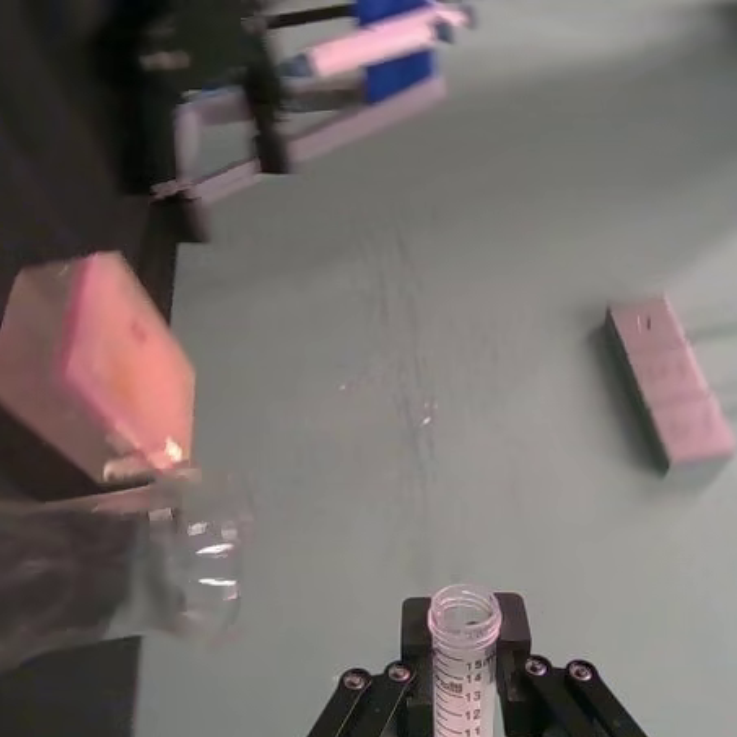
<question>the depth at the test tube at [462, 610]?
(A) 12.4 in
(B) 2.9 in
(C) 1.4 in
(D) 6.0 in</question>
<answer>D</answer>
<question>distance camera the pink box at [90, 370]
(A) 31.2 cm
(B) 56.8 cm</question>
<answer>A</answer>
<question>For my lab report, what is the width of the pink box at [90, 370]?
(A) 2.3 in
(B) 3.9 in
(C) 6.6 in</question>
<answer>B</answer>
